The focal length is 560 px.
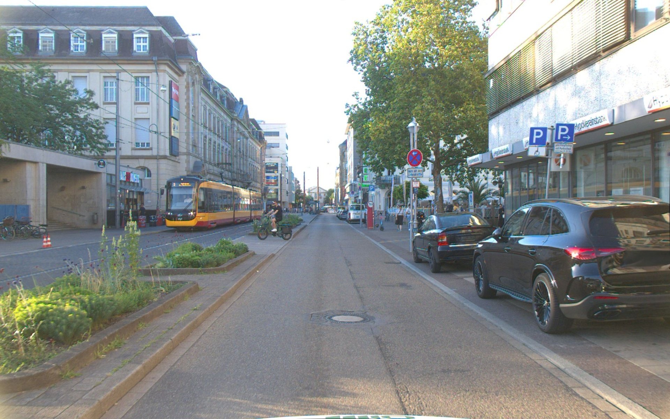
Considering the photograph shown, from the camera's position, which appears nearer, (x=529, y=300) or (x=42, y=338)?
(x=42, y=338)

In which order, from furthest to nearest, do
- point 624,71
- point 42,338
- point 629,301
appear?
point 624,71 → point 629,301 → point 42,338

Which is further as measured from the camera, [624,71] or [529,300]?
[624,71]

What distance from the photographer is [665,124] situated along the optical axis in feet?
40.1

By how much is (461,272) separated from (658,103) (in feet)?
18.2

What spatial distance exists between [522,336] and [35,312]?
5.46 m

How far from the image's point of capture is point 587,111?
592 inches

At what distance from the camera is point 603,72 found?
14149mm

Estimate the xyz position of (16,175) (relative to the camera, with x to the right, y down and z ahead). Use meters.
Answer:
(-18.20, -1.62, 31.66)

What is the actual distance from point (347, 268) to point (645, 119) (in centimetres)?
768

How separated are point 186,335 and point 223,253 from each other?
8937 mm

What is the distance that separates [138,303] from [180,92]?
211 ft

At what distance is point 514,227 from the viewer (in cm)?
880

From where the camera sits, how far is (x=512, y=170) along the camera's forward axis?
22710 millimetres

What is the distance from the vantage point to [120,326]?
246 inches

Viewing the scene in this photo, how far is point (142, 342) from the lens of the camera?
611 centimetres

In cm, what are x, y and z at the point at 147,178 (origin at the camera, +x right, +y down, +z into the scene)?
(-2148, -291, 6270)

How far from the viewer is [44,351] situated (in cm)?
520

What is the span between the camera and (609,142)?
1492 cm

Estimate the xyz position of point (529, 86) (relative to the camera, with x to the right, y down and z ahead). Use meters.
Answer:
(6.40, -3.85, 19.06)

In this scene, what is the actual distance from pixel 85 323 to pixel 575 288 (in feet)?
17.4

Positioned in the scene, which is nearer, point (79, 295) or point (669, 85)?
point (79, 295)

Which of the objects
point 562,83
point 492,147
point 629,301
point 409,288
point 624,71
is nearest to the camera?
point 629,301
